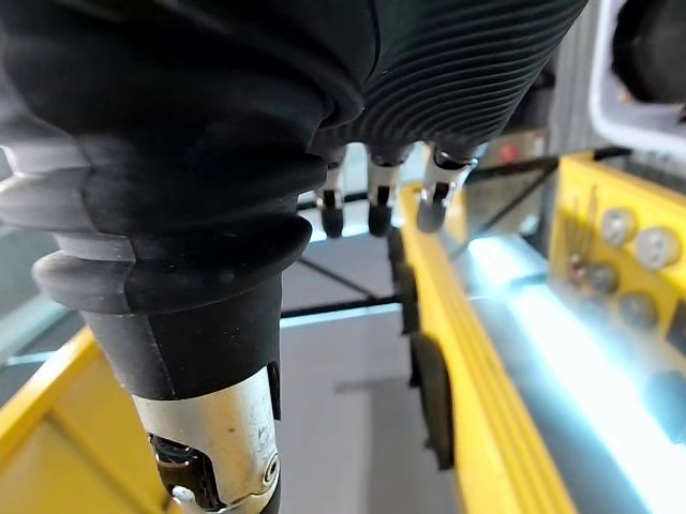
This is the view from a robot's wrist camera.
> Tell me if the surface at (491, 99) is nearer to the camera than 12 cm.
Yes.
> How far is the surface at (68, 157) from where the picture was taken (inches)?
2.0
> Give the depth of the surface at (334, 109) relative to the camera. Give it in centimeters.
6.9
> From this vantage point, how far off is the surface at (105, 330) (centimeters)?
6.7
